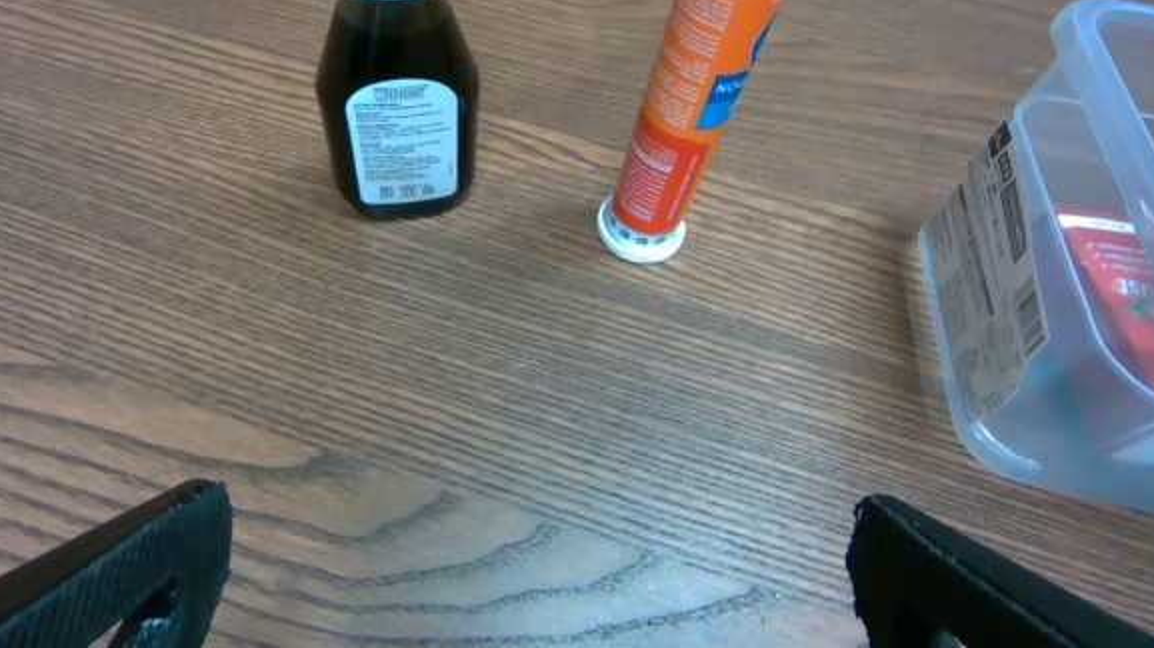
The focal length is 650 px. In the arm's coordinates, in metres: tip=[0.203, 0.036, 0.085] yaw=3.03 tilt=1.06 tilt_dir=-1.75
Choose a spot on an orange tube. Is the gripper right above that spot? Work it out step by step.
Orange tube: at (699, 67)
Going straight down, the gripper lands at: (491, 616)
Offset right in the picture ≈ 0.046 m
Offset up in the picture ≈ 0.127 m
Picture right, in the arm's axes = (cos(yaw), sin(yaw)) = (cos(3.03), sin(3.03)) = (-0.994, 0.111)
Picture up, in the arm's axes = (-sin(yaw), cos(yaw)) = (-0.111, -0.994)
Move = offset right · picture right + offset up · picture up = 0.046 · (-0.994, 0.111) + 0.127 · (-0.111, -0.994) = (-0.060, -0.121) m
Goal = tip + move = (0.203, 0.036) + (-0.060, -0.121) = (0.143, -0.085) m
Distance to move = √((-0.060)² + (-0.121)²) = 0.135 m
Lined up (within 0.02 m)? 0.135 ≥ 0.02, so no
